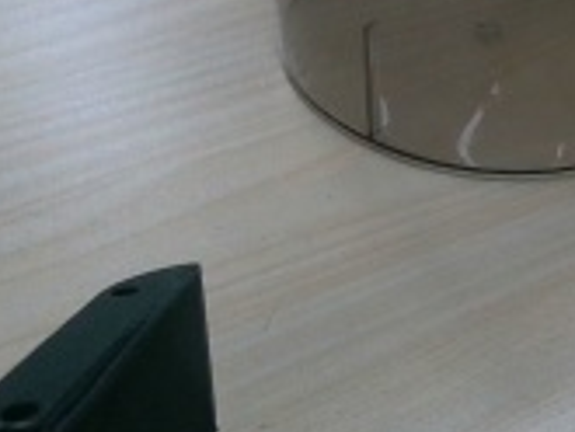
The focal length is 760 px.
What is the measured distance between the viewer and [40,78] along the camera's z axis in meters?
0.258

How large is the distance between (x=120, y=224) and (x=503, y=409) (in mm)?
111

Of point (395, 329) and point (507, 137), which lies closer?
point (395, 329)

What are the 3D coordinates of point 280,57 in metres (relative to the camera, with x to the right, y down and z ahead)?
(-0.001, -0.052, 0.259)

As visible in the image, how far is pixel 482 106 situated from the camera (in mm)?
198

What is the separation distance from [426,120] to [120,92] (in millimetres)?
99

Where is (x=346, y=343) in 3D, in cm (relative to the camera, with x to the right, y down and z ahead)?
(1.5, 3.0, 18.1)

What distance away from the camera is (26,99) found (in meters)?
0.251

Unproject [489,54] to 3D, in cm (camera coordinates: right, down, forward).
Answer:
(5.1, -4.1, 18.7)

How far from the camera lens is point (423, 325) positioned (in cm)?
18.2

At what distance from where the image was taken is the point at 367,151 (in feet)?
0.741

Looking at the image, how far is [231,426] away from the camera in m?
0.169

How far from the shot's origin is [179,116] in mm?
241

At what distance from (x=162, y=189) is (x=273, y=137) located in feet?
0.119

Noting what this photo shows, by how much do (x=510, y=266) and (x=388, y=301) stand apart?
3.4cm

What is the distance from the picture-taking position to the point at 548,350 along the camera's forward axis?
0.174m

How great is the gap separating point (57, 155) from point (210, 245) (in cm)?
5.8

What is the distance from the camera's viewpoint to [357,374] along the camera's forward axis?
17.5cm

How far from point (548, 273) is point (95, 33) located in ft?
0.564

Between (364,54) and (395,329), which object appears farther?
(364,54)
